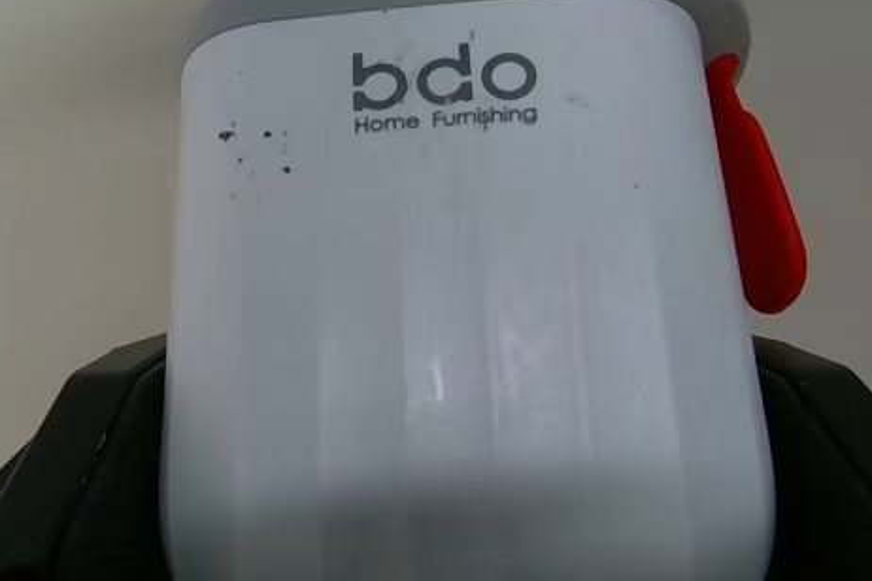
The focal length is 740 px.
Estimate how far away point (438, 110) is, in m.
0.08
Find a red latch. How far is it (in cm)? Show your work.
Location: (754, 215)
Edge pixels: (736, 57), (782, 309)
Apparent span = √((782 - 736)² + (309 - 57)²) = 256 px
Real span ≈ 3.2 cm
Depth = focal length · real span / apparent span = 740 · 3.2 / 256 = 9.2 cm
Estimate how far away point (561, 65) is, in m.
0.08
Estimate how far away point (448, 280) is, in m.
0.07
